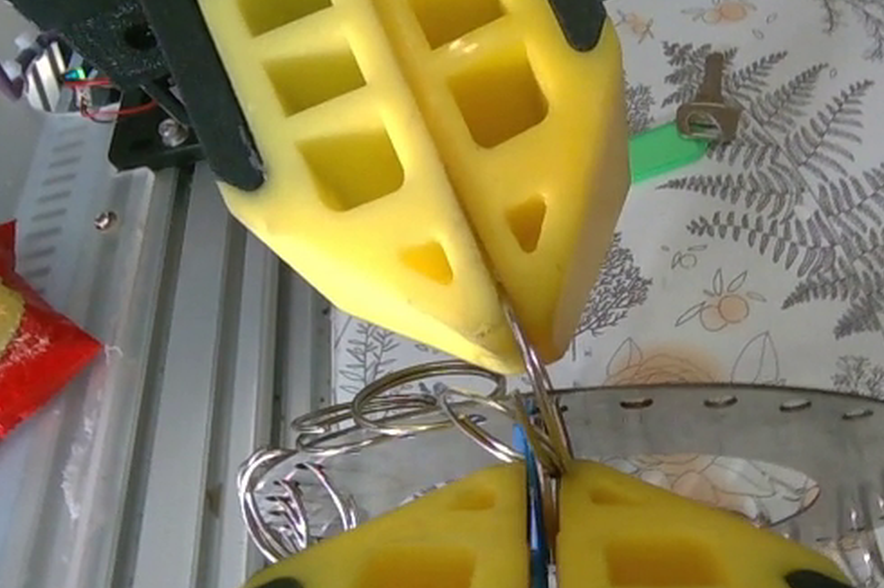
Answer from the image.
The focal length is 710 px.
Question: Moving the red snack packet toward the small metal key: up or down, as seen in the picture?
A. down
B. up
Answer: B.

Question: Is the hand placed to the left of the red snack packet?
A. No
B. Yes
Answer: A.

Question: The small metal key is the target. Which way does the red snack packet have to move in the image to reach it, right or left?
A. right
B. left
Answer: A.

